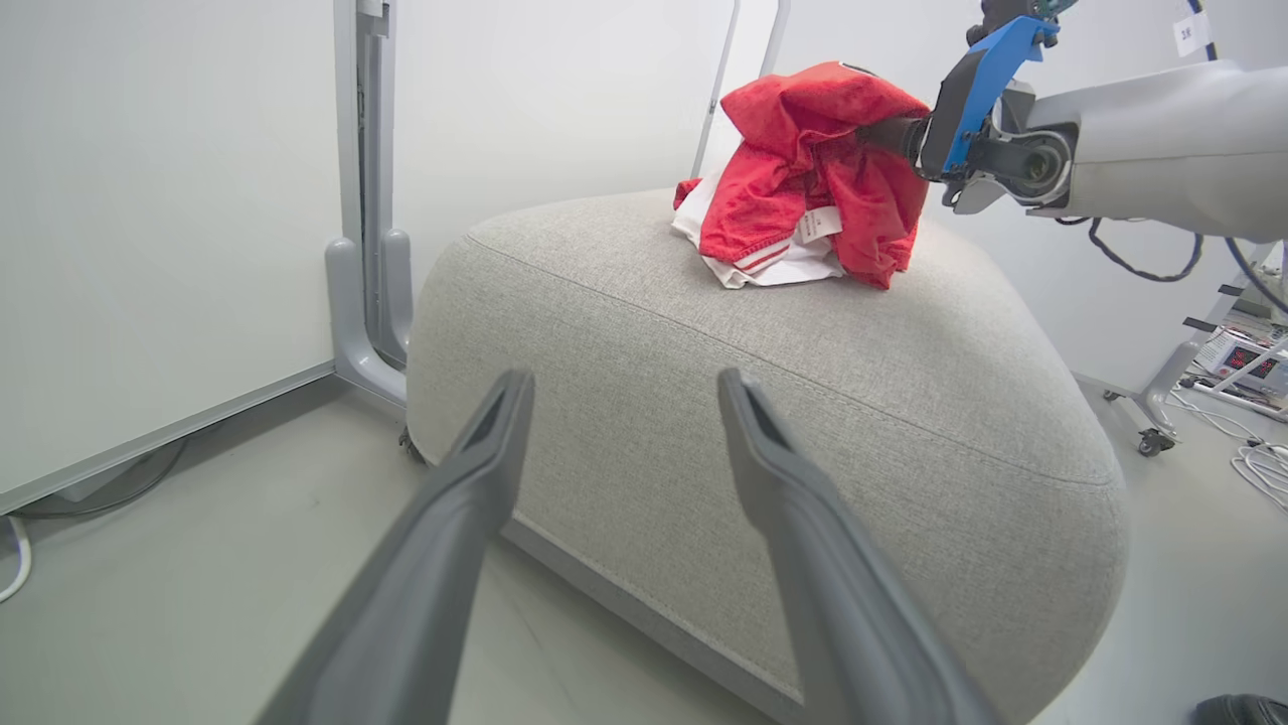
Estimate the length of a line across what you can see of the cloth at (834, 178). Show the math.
True span ≈ 15.1 cm
Endpoints: (730, 161), (926, 194)
Span in the image = √((926 − 730)² + (194 − 161)²) = 199 px
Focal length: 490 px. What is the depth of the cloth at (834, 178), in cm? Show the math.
Distance = focal length × true span ÷ span in the image = 490 × 15.1 ÷ 199 = 37.2 cm
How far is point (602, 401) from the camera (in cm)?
34.6
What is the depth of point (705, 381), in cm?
31.5
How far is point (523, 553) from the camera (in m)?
0.54
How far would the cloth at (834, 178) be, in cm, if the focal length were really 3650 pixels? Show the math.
Distance = focal length × true span ÷ span in the image = 3650 × 15.1 ÷ 199 = 277.0 cm
